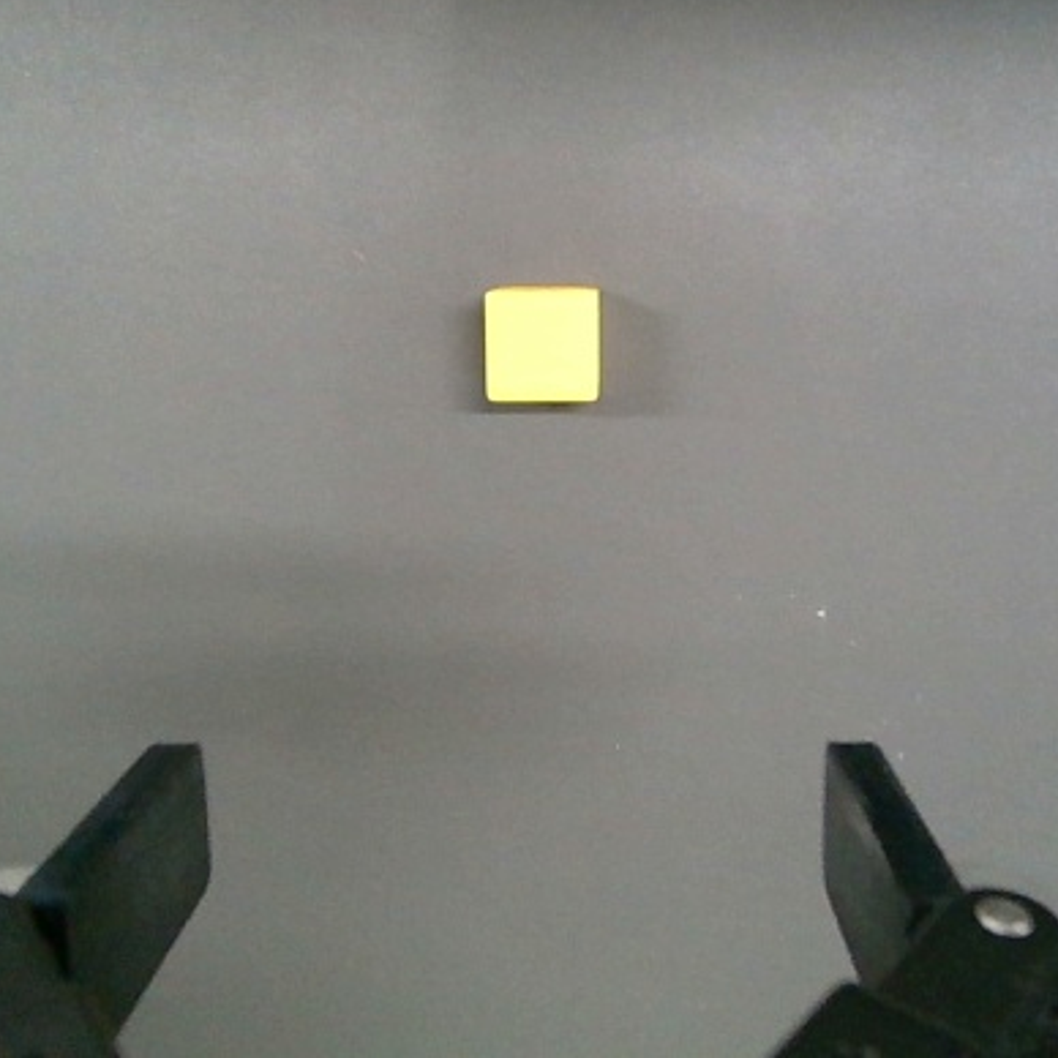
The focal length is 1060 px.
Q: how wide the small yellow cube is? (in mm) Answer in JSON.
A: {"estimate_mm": 49}
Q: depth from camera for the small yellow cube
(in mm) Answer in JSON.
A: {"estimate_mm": 467}
